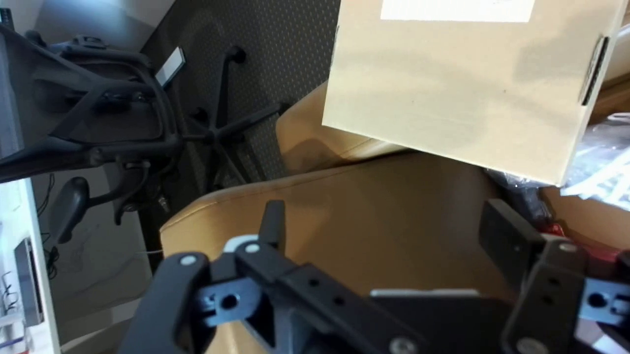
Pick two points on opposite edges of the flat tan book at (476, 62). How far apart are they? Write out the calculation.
Real span ≈ 23.0 cm
Opposite edges: (337, 27), (597, 94)
Span in pixels = √((597 - 337)² + (94 - 27)²) = 268 px
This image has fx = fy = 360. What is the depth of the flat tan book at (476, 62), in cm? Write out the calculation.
Depth = focal length · real span / span in pixels = 360 · 23.0 / 268 = 30.9 cm
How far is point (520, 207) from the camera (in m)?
0.515
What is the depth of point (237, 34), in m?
1.531
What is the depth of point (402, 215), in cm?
40.1
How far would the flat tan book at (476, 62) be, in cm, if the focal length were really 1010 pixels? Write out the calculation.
Depth = focal length · real span / span in pixels = 1010 · 23.0 / 268 = 86.7 cm
